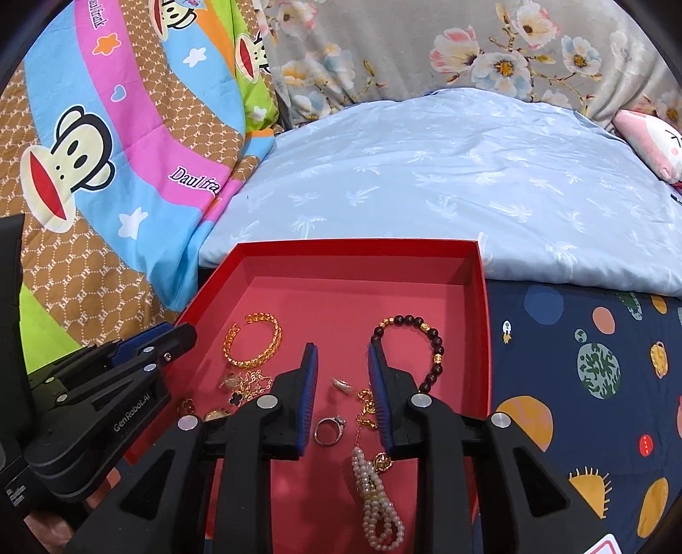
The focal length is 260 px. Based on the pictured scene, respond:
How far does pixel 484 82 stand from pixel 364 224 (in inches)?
33.25

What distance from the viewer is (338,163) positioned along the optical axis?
0.41 m

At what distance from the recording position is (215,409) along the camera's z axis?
182 mm

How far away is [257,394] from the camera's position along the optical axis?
0.19 m

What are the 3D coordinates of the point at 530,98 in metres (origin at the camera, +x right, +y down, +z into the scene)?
(0.654, -0.657, 0.558)

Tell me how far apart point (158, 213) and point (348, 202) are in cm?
30.3

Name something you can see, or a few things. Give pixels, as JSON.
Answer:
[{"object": "dark beaded bracelet", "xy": [430, 336]}, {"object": "gold chain", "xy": [251, 381]}, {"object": "navy planet-print sheet", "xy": [575, 362]}, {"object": "pearl strand", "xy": [377, 511]}, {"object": "small blurred ring", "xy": [343, 383]}, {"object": "silver ring", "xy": [328, 430]}]

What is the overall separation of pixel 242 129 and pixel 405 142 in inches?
14.16

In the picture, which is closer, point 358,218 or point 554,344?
point 554,344

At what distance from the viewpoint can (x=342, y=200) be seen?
31.6 cm

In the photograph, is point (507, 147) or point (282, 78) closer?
point (507, 147)

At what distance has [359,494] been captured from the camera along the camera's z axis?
11.9 cm

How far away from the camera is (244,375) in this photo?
0.21 metres

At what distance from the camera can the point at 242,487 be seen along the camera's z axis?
0.143 feet

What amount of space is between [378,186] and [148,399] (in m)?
0.33

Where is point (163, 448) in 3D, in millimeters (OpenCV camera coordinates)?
(-50, 45, 51)

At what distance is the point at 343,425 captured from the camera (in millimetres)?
161

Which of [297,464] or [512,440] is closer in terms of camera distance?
[512,440]
